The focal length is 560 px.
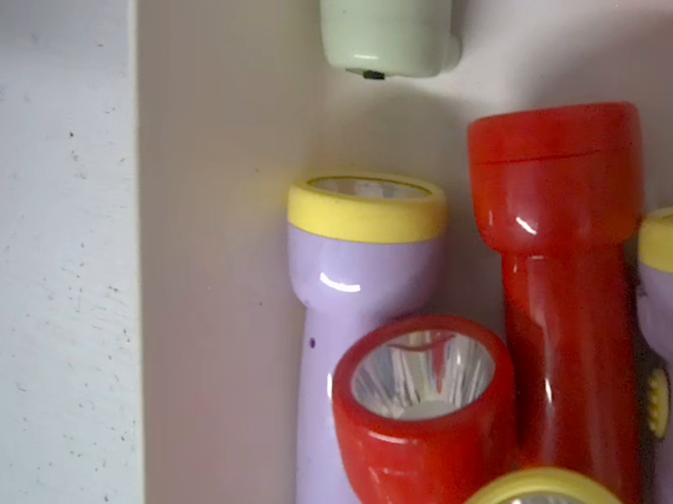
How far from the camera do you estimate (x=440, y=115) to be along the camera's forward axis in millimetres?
176

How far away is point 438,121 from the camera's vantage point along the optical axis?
0.580ft

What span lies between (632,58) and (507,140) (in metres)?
0.051

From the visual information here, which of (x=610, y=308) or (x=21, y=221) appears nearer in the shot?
(x=610, y=308)

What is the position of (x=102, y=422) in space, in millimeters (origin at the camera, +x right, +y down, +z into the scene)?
(-96, 70, 289)

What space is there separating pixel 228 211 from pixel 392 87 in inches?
2.50

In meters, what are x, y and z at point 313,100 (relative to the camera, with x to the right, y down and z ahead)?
(-0.005, -0.043, 0.179)

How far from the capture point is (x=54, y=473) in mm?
312

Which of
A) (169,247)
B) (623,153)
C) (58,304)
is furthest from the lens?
(58,304)

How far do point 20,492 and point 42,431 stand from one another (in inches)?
1.48

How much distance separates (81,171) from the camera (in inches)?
10.66

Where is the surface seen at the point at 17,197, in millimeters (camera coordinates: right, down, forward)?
(-129, -22, 293)

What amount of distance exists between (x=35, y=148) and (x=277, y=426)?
0.164 meters

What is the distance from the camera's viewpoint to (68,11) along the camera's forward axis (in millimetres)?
261

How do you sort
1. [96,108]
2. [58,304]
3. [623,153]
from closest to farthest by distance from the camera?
[623,153] → [96,108] → [58,304]

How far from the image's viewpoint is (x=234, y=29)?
6.03 inches

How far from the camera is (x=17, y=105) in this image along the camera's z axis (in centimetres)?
28.4

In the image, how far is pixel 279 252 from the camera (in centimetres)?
18.0

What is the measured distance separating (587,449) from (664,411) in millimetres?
21

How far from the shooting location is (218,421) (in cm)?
17.5

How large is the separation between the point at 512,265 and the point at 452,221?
45mm

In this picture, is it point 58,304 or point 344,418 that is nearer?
point 344,418

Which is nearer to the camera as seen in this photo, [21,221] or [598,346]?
[598,346]
